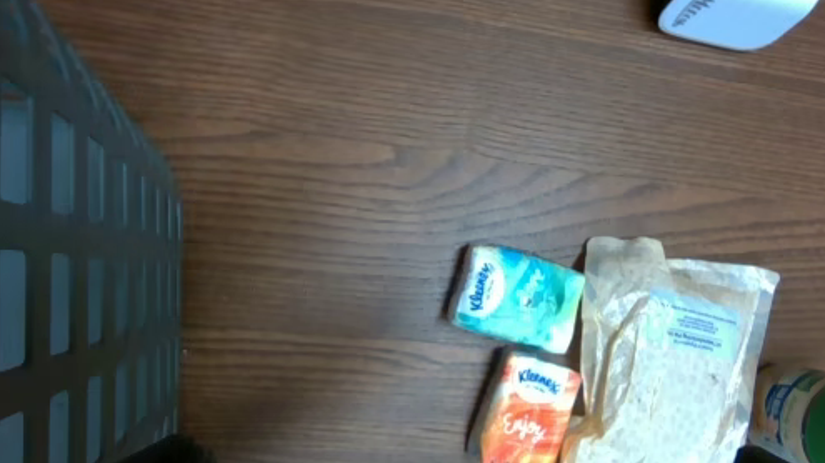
width (the teal packet) - 0.073 m
the orange pack depth estimate - 0.331 m
